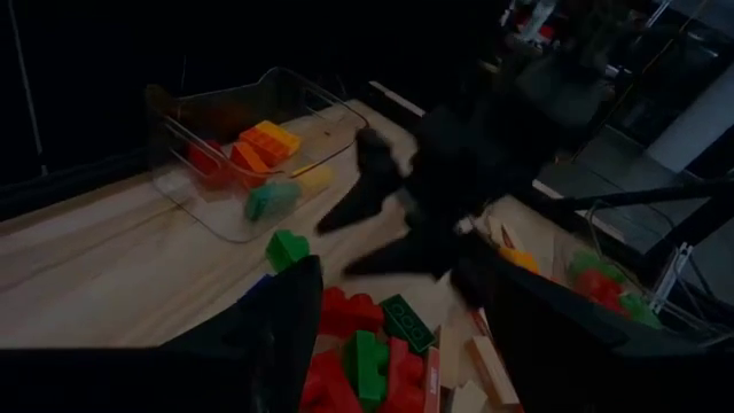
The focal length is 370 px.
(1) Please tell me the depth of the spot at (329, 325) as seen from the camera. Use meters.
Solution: About 0.37 meters.
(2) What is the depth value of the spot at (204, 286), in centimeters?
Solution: The camera is 37 centimeters from the spot at (204, 286).
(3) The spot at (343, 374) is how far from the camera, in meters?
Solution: The depth is 0.33 meters.
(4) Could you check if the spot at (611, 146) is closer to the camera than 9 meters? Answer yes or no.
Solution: yes
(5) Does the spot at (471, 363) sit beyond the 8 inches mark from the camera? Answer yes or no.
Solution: yes
